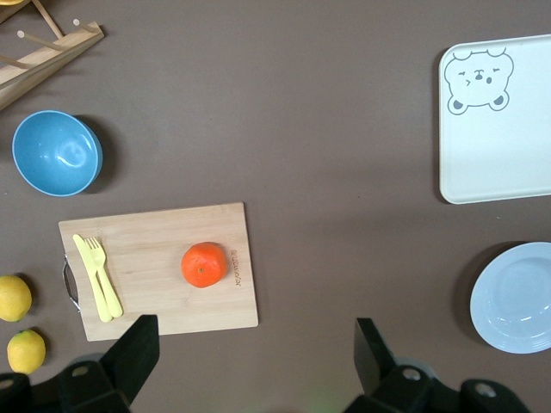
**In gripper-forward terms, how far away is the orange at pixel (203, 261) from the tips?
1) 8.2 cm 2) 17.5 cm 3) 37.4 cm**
3

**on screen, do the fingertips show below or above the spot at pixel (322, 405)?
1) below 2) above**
2

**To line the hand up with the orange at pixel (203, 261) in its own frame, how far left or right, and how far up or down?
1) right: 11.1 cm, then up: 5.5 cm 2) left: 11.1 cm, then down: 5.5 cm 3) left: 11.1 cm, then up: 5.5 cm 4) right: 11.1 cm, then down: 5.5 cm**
2

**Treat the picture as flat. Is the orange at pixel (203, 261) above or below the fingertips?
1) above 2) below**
1

